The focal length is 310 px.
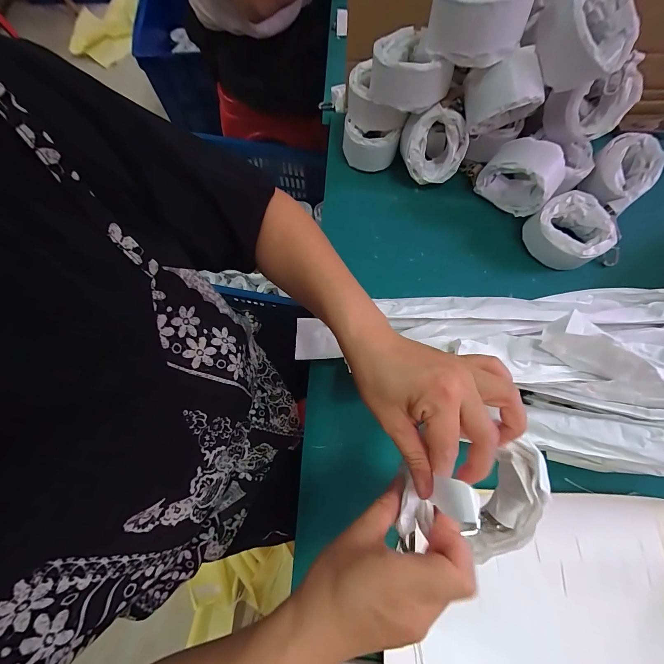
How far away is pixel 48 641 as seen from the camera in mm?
158

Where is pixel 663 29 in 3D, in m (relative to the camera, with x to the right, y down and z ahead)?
(0.483, -0.441, 0.457)

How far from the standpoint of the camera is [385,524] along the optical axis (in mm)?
225

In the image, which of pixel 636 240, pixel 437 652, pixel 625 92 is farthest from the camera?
pixel 636 240

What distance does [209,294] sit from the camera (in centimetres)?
24.6

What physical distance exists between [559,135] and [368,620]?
1.990 feet

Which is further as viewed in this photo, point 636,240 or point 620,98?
point 636,240

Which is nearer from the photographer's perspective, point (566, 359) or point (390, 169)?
point (566, 359)

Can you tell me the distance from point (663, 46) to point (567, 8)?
0.318 metres

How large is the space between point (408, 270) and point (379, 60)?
252 mm

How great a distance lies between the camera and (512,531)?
23.1 cm

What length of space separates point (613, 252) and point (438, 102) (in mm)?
319

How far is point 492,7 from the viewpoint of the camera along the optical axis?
30.8 cm

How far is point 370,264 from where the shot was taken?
465mm

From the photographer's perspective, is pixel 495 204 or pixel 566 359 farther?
pixel 495 204

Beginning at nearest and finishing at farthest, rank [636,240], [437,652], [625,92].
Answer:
[437,652], [625,92], [636,240]

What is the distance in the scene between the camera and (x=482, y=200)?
491 millimetres

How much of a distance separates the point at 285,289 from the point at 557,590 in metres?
0.434

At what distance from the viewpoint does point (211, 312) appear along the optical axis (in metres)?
0.255

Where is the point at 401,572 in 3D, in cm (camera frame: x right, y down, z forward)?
(4.1, 14.3, 18.6)

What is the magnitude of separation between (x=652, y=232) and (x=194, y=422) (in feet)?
2.208

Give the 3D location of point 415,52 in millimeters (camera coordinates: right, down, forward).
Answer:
(105, -350, 394)

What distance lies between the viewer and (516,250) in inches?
18.34
